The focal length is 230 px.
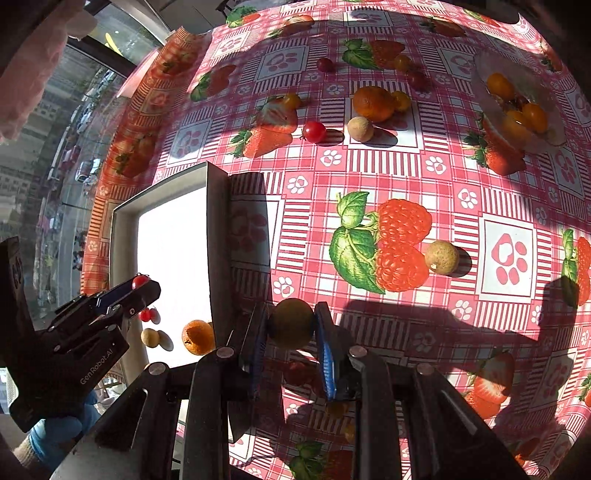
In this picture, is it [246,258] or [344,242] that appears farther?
[246,258]

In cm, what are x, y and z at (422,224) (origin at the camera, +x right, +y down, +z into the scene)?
(10.6, -2.3, 16.1)

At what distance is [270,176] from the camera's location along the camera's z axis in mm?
215

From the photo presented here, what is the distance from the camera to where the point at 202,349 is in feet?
0.63

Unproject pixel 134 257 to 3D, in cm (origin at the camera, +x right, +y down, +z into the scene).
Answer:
(-23.0, 0.8, 28.0)

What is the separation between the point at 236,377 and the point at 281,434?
0.612 ft

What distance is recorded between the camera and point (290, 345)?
0.359ft

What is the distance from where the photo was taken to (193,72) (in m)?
0.31

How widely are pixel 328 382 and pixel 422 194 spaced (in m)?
0.16

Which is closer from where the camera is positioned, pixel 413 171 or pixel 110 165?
pixel 413 171

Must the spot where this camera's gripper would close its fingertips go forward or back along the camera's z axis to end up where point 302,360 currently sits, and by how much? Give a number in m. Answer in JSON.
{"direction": "forward", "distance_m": 0.056}

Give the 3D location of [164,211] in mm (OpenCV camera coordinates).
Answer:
(-162, -53, 261)

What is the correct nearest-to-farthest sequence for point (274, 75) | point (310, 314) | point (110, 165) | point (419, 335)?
point (310, 314) → point (419, 335) → point (274, 75) → point (110, 165)

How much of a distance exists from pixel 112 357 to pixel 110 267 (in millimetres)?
229

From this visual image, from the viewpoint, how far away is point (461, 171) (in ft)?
0.49

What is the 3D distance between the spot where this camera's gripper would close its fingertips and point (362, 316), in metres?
0.07

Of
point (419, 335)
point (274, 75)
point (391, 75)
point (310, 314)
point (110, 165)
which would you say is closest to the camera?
point (310, 314)

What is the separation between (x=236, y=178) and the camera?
0.752 ft

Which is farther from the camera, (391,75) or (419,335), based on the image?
(391,75)

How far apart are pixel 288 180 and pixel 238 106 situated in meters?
0.14

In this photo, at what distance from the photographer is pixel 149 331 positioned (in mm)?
233

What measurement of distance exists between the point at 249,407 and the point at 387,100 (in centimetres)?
32.7

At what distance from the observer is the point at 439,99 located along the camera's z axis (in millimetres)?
157

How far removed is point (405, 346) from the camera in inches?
6.11

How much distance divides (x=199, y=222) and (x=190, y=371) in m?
0.20

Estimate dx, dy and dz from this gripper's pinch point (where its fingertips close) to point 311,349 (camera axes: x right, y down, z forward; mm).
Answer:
(18, 47, 54)

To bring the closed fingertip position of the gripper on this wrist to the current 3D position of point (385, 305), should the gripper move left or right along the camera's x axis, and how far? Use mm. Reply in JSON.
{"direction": "right", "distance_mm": 74}
